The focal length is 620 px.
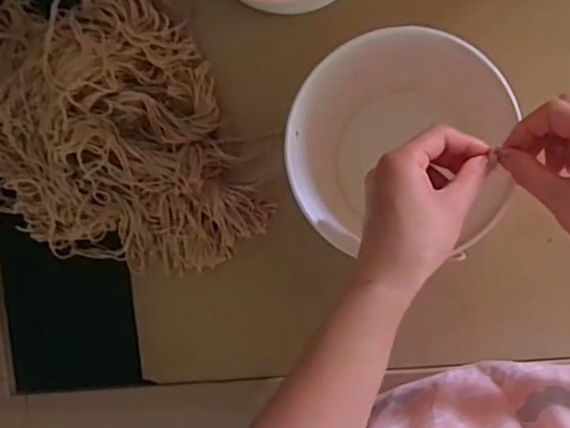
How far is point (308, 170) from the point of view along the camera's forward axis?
0.49 m

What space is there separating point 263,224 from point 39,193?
0.649ft

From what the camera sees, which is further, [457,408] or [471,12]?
[471,12]

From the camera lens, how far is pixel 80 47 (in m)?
0.54

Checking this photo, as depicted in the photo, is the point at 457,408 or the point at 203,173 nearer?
the point at 457,408

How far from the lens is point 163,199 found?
57.9cm

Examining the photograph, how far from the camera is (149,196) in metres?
0.58

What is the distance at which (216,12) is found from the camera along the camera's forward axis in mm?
602

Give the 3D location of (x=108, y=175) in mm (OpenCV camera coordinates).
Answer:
(-151, -32, 567)

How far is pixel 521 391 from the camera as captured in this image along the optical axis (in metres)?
0.42

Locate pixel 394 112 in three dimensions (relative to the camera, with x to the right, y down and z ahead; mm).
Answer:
(95, -86, 527)

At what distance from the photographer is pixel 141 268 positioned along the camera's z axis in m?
0.61

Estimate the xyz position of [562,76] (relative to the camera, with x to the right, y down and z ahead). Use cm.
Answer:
(24.4, -12.0, 52.4)

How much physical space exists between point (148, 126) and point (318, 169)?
16.4 cm

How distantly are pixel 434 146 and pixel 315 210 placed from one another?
10.6cm

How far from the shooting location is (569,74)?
1.712ft

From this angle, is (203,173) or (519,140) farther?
(203,173)

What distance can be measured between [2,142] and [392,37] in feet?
1.20

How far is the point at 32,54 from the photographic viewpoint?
572 mm

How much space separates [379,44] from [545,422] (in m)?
0.27

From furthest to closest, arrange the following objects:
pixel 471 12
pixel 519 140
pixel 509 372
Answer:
1. pixel 471 12
2. pixel 509 372
3. pixel 519 140

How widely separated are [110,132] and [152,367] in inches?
9.01

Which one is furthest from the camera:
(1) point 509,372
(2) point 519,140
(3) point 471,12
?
(3) point 471,12
